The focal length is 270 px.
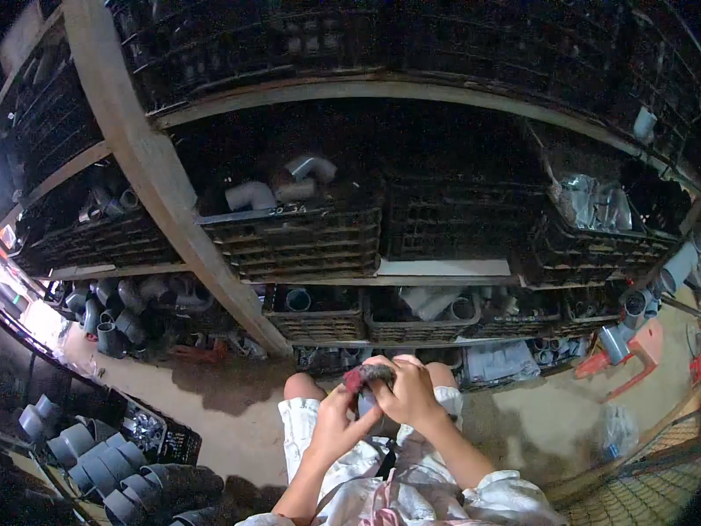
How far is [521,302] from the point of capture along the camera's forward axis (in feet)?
2.391

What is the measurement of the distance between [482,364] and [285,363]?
74.3 cm

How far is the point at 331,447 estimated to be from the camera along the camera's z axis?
0.908 ft

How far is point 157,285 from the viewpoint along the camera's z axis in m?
0.660

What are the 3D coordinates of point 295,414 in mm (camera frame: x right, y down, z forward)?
(-128, 349, 546)

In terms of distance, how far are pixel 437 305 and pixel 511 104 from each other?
525 mm

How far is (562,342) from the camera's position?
2.662ft

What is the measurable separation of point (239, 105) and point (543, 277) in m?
0.624

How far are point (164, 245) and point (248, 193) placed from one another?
9.91 inches

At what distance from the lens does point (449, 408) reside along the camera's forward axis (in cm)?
52.7

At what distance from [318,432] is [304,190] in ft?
1.235

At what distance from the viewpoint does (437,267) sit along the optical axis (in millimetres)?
544

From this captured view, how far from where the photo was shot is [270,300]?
2.407 feet

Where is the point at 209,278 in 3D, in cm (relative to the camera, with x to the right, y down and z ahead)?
(-34.0, 3.8, 58.9)

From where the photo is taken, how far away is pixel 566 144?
358mm

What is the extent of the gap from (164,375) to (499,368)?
152.2cm

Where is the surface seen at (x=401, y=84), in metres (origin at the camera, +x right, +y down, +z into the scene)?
(0.055, -0.192, 0.242)

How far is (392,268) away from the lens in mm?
550
